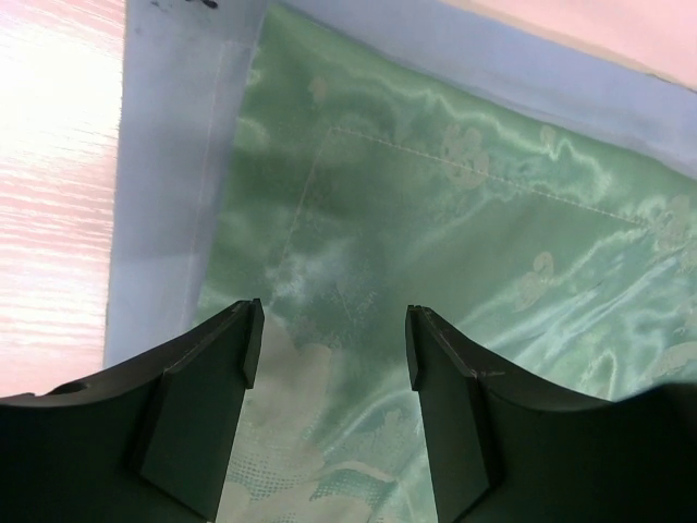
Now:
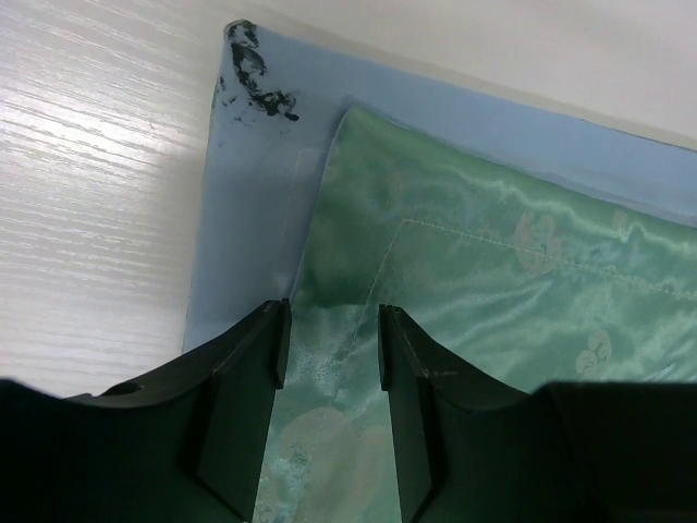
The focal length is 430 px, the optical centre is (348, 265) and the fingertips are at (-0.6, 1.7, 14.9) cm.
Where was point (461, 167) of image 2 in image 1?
[386, 75]
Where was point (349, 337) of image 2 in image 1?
[281, 244]
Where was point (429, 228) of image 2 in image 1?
[356, 137]
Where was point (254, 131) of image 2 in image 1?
[172, 18]
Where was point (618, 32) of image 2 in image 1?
out of view
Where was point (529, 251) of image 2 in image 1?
[456, 164]
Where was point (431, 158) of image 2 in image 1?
[355, 64]
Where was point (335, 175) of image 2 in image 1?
[259, 79]
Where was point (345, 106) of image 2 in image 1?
out of view
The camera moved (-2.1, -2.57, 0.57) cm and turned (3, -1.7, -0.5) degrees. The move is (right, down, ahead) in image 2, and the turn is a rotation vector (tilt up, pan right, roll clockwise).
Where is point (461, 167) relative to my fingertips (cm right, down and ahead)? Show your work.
Match in image 1: (386, 75)
Lens distortion: small
Corrected for the turn = (386, 75) rotated by (-3, 1.7, 0.5) degrees = (399, 101)
Parallax in y = 101 − 167 = -66 px
Pixels from centre = 101 − 265 = -164 px
Depth = (focal length × move down − pixels from centre × move ahead) ÷ parallax = (430 × (-2.57) − (-164) × 0.57) ÷ (-66) = (-1105.1 − (-93.48)) ÷ (-66) = -1011.62 ÷ (-66) = 15.3 cm
Right of the camera = (x − centre x) × depth ÷ focal length = (461 − 348) × 15.3 ÷ 430 = 4.0 cm
Down from the camera = (y − centre y) × depth ÷ focal length = (167 − 265) × 15.3 ÷ 430 = -3.5 cm
From the fingertips = (right, down, depth) − fingertips = (4.0, -3.5, 15.3) − (-0.6, 1.7, 14.9) = (4.6, -5.2, 0.4) cm
Between the fingers? no
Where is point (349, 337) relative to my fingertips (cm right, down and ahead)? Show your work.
Match in image 1: (281, 244)
Lens distortion: small
Corrected for the turn = (281, 244) rotated by (-3, 1.7, 0.5) degrees = (294, 266)
Parallax in y = 266 − 337 = -71 px
Pixels from centre = 266 − 265 = 1 px
Depth = (focal length × move down − pixels from centre × move ahead) ÷ parallax = (430 × (-2.57) − 1 × 0.57) ÷ (-71) = (-1105.1 − 0.57) ÷ (-71) = -1105.67 ÷ (-71) = 15.6 cm
Right of the camera = (x − centre x) × depth ÷ focal length = (349 − 348) × 15.6 ÷ 430 = 0.0 cm
Down from the camera = (y − centre y) × depth ÷ focal length = (337 − 265) × 15.6 ÷ 430 = 2.6 cm
From the fingertips = (right, down, depth) − fingertips = (0.0, 2.6, 15.6) − (-0.6, 1.7, 14.9) = (0.6, 0.9, 0.7) cm
Between the fingers? maybe
